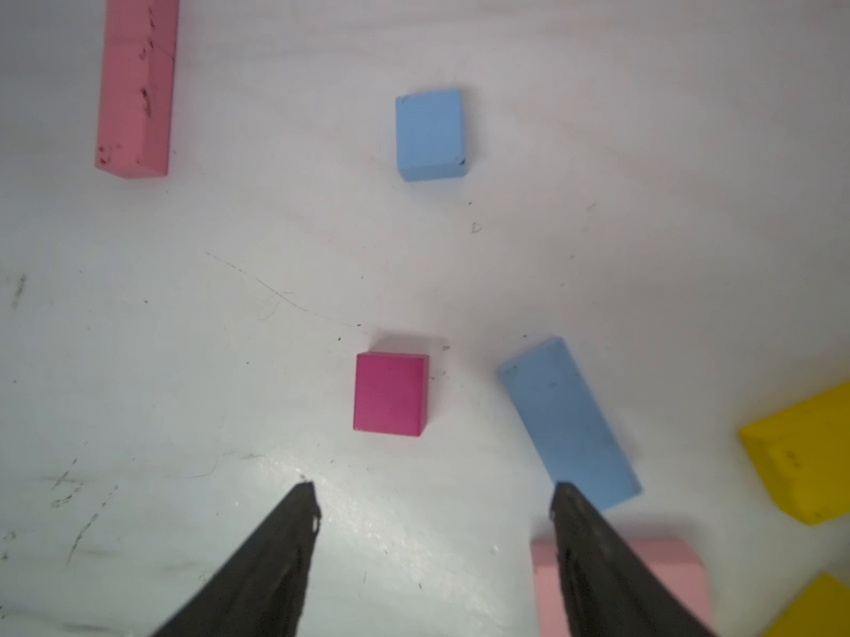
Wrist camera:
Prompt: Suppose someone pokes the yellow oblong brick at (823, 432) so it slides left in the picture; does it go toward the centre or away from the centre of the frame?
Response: toward the centre

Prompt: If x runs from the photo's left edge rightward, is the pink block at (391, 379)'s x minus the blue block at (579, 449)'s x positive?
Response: no

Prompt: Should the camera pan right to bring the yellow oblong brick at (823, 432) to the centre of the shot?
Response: yes

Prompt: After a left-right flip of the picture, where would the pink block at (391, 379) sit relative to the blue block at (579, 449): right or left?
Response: right

